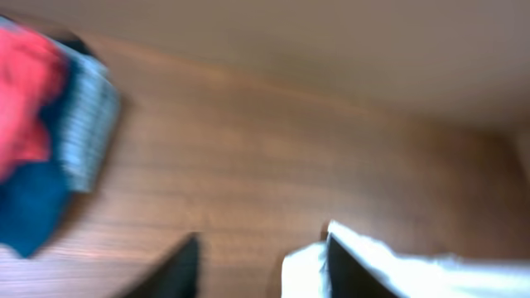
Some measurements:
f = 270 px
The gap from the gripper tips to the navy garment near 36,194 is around 36 cm.
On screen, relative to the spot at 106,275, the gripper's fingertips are higher.
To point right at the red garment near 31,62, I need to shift 27 cm to the left and 3 cm up.
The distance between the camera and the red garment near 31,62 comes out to 31 cm.
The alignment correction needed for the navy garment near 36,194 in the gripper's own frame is 28 cm to the left and 12 cm down.
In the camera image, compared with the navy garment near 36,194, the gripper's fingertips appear lower.
